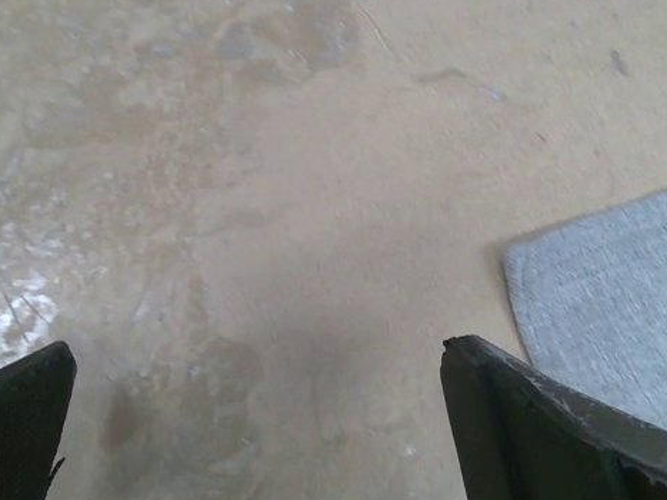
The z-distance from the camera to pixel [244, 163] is 19.2 cm.
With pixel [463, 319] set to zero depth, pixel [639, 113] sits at 3.2 cm.
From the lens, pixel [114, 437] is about 16.5 cm away.
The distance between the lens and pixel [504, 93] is 21.6 cm.
